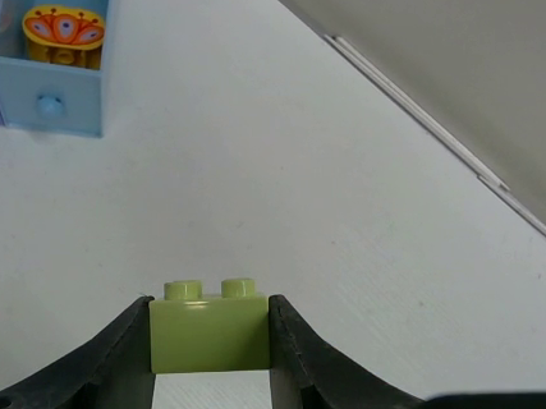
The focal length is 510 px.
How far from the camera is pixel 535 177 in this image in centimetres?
49.4

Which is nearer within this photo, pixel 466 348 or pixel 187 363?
pixel 187 363

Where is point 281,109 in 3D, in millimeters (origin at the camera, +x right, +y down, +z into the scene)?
(7, -84, 461)

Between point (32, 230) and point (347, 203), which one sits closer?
point (32, 230)

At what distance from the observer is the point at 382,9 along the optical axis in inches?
19.69

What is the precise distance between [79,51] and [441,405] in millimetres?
414

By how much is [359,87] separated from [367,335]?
24.0 centimetres

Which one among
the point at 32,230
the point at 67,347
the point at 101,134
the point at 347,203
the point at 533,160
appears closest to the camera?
the point at 67,347

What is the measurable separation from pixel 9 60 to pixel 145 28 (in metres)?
0.16

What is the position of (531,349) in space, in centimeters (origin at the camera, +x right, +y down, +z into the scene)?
(21.3, 12.1, 42.6)

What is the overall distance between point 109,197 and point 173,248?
2.46 inches

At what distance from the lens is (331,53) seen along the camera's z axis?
0.51 meters

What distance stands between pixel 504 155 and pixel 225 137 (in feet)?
0.89

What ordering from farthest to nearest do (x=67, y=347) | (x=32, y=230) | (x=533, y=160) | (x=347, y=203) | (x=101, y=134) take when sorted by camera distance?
(x=533, y=160)
(x=347, y=203)
(x=101, y=134)
(x=32, y=230)
(x=67, y=347)

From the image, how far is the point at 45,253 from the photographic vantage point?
0.34 meters

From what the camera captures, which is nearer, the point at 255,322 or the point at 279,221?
the point at 255,322

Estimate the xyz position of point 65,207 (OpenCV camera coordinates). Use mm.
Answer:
(-152, 2, 361)

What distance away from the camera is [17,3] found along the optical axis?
14.84 inches

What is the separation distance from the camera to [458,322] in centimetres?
41.6

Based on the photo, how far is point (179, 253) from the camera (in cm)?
37.1

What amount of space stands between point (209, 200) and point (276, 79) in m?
0.14

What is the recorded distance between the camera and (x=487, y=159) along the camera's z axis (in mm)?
514

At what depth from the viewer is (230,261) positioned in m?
0.38
